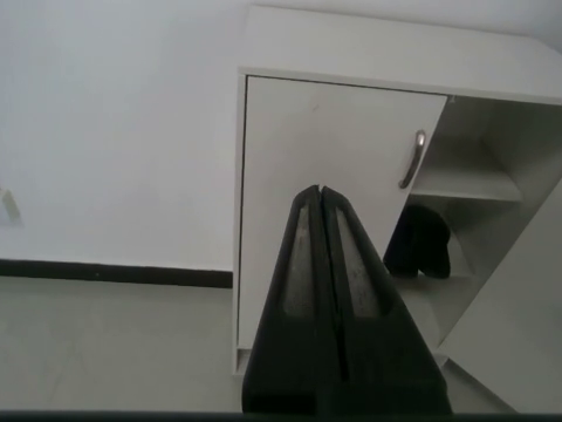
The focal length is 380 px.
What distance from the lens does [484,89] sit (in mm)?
463

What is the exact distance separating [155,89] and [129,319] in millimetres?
623

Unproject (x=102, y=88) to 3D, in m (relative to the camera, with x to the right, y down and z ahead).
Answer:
(-0.345, -0.237, 0.753)

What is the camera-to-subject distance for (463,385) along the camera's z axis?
1.018 meters

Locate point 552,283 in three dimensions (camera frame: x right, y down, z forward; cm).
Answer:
(46.8, 12.4, 65.0)

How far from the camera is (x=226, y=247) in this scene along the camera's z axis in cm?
104.0

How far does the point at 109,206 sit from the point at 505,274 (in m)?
0.877

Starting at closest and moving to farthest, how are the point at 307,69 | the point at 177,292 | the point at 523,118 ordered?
1. the point at 307,69
2. the point at 523,118
3. the point at 177,292

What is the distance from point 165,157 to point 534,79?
0.688 meters

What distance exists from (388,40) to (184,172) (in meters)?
0.515

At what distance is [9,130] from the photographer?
0.811 m

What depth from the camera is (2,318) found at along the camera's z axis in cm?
101.8

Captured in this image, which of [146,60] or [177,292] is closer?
[146,60]

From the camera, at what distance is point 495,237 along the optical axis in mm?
743

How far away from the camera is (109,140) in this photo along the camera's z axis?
82.5 centimetres

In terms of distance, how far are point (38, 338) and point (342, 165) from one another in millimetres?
927

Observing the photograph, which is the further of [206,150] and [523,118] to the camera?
[206,150]

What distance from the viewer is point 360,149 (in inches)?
20.12

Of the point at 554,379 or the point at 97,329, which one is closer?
the point at 554,379

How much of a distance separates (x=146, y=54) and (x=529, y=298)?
832 mm

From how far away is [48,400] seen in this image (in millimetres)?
891

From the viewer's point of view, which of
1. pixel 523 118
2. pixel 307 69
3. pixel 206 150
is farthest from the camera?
pixel 206 150

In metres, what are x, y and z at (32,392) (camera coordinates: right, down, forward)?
(-0.580, 0.422, 0.902)
